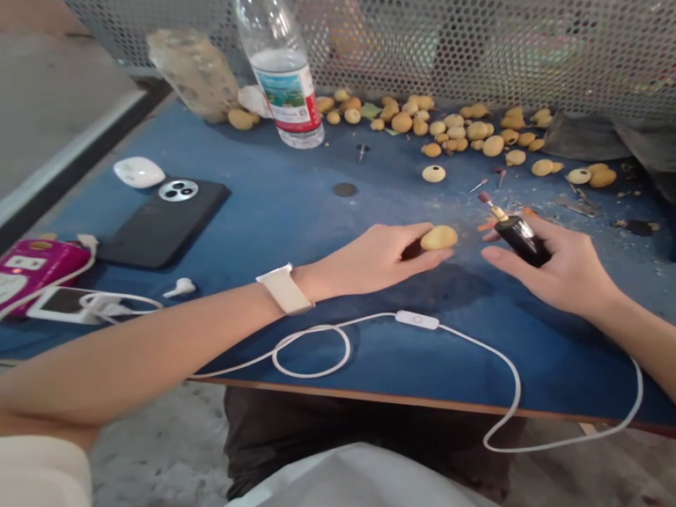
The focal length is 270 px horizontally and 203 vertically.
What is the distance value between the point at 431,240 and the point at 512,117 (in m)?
0.335

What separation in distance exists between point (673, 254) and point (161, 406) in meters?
1.424

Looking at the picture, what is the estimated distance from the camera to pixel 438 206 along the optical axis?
13.68 inches

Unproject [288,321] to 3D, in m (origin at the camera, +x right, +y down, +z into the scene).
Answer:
(-0.049, 0.095, 0.295)

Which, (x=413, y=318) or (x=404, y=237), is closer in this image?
(x=413, y=318)

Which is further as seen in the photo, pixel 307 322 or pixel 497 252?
pixel 307 322

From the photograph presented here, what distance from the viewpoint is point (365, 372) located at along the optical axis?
25.2 cm

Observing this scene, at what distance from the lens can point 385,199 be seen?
0.363 meters

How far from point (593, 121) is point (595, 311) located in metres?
0.454

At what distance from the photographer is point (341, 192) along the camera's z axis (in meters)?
0.378

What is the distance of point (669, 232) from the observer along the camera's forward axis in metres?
0.286

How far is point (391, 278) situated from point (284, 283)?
0.116m

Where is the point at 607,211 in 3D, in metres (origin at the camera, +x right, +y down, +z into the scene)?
(0.358, -0.075, 0.311)

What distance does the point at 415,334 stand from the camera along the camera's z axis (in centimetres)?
26.1

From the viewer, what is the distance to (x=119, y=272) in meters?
0.355

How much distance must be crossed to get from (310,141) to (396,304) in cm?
33.3

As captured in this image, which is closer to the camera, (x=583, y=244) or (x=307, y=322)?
(x=583, y=244)

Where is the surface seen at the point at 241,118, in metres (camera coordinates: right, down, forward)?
(-0.138, -0.265, 0.458)

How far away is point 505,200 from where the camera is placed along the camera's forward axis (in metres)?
0.340

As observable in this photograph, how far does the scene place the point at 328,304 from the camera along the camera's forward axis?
0.979ft

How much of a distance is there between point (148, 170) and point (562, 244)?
1.639 ft
